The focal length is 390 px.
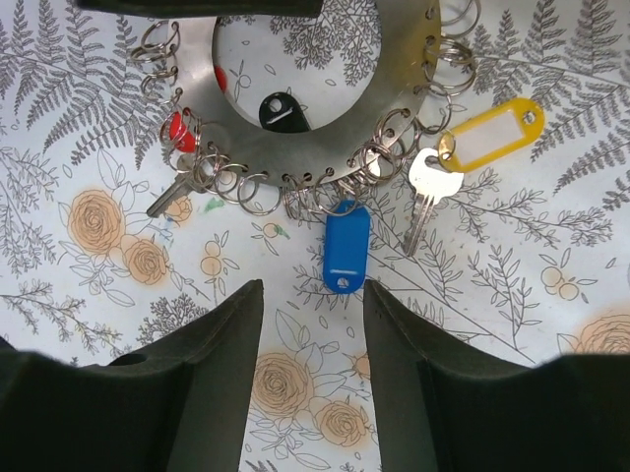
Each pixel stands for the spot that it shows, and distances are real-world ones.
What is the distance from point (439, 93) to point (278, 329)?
146mm

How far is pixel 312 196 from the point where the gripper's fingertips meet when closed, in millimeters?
68

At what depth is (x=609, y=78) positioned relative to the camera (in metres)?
0.167

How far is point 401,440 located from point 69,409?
0.069 meters

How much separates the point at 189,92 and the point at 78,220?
0.107 m

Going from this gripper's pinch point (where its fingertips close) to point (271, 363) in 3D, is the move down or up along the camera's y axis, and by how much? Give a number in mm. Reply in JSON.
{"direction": "down", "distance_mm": 51}

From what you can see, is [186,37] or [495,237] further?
[186,37]

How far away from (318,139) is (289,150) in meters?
0.016

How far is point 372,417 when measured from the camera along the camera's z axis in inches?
8.26

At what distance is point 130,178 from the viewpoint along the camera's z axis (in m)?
0.225

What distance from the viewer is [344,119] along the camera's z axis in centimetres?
19.1

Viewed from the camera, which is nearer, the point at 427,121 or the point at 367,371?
the point at 427,121

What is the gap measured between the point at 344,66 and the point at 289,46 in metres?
0.030

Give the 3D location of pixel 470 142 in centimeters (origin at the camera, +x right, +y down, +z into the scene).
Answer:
(7.3, -4.6, 18.1)

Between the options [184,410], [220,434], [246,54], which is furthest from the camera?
[246,54]

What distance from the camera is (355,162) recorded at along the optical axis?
0.192 m

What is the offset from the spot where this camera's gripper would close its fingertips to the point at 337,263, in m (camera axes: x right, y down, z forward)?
(0.012, -0.008, 0.047)

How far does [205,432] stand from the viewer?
7.5 centimetres

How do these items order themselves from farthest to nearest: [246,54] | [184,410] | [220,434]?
[246,54] → [220,434] → [184,410]

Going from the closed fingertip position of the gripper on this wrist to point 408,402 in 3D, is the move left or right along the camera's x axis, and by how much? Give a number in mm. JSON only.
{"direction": "right", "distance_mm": 20}

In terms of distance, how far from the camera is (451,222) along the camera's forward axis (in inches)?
7.43

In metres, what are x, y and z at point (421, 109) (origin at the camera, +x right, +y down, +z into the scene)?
(0.051, -0.063, 0.185)

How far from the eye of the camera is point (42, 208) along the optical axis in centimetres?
24.2

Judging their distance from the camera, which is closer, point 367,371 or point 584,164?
point 584,164

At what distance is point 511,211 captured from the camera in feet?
0.597

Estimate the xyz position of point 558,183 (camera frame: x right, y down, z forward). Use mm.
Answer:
(112, -26, 176)

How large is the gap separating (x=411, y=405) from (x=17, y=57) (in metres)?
0.292
